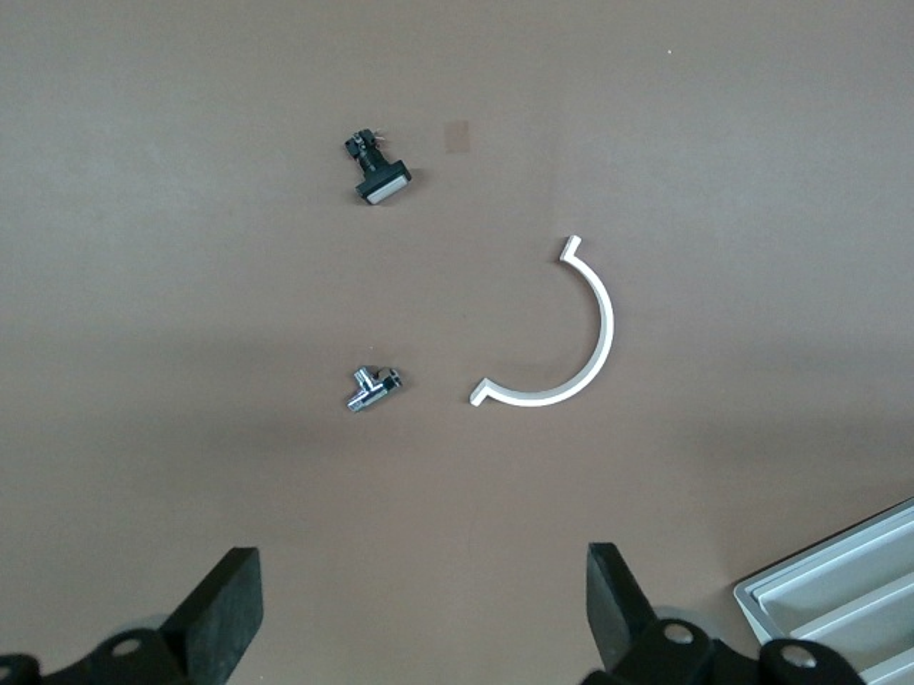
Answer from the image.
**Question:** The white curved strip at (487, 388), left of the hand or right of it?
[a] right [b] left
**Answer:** [a] right

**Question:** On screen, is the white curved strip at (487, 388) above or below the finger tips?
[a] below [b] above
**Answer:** [b] above

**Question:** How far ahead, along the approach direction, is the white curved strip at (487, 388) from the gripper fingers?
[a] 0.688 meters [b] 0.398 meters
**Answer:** [b] 0.398 meters

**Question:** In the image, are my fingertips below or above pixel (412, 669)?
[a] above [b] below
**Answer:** [a] above

